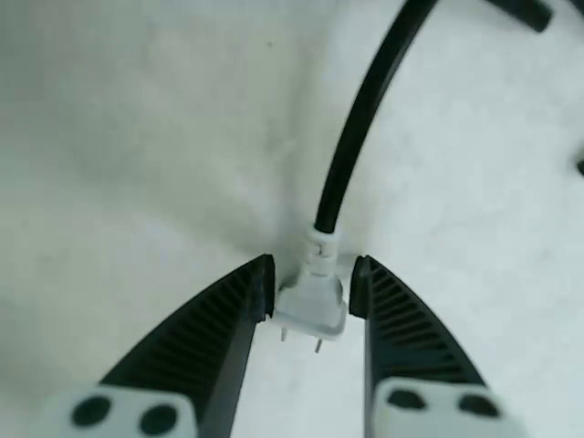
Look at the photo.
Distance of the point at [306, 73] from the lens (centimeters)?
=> 9.9 centimeters
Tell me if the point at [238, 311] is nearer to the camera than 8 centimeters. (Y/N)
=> N
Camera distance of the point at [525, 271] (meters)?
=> 0.125 meters
